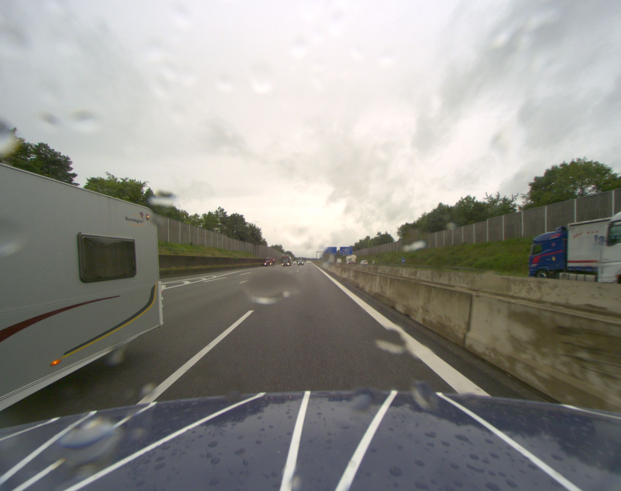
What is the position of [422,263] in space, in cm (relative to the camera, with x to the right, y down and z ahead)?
(2248, 379, 5166)

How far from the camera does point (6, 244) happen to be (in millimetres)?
2282

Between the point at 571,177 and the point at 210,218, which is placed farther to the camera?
the point at 210,218

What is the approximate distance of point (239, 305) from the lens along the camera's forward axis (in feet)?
32.0

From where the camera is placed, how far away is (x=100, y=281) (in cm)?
335

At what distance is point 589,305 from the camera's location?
603 centimetres

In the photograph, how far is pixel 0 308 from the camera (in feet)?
7.11

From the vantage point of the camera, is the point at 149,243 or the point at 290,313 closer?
the point at 149,243

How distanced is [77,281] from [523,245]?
1907 inches

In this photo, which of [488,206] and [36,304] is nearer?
[36,304]

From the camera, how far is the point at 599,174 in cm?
3545

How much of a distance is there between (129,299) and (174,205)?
53.3 metres

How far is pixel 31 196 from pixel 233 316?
237 inches

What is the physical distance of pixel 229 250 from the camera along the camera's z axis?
233 feet

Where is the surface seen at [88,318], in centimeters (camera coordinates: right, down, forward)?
(-269, 89, 303)

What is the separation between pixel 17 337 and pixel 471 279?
1251cm

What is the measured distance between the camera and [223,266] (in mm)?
52575

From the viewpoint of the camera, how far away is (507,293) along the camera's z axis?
8625 mm

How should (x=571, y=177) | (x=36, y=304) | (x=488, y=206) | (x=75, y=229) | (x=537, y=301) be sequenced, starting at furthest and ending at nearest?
(x=488, y=206) → (x=571, y=177) → (x=537, y=301) → (x=75, y=229) → (x=36, y=304)

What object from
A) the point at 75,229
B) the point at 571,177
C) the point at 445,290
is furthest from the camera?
the point at 571,177

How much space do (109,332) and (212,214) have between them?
240 feet

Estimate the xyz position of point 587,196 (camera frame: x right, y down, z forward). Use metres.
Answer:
(33.85, -5.82, 32.25)

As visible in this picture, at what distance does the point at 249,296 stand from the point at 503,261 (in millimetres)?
37887
